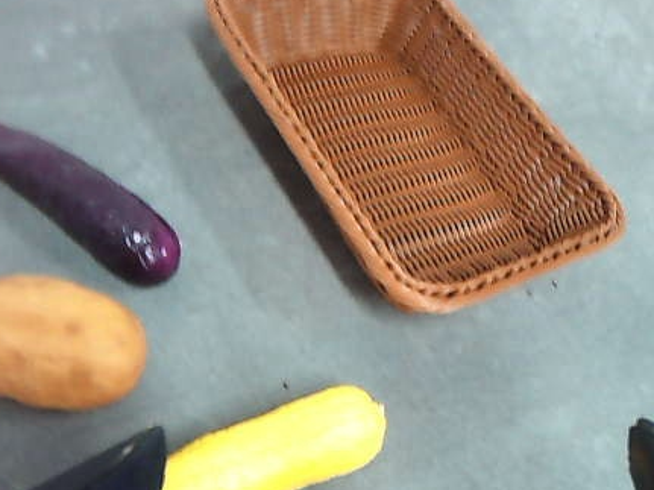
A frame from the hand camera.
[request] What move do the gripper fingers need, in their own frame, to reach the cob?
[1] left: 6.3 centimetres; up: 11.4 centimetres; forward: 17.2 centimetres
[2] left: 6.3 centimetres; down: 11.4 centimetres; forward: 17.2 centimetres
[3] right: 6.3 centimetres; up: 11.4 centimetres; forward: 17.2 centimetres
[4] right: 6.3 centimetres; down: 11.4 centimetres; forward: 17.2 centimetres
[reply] 2
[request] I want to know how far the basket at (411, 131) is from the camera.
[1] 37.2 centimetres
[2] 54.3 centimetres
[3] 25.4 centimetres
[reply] 2
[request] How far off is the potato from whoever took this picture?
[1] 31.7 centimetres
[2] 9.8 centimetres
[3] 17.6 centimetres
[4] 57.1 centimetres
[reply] 1
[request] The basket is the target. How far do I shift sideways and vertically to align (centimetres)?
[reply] Right: 0.9 centimetres; up: 1.1 centimetres
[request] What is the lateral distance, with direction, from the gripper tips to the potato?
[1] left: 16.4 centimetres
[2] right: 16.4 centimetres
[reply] 1
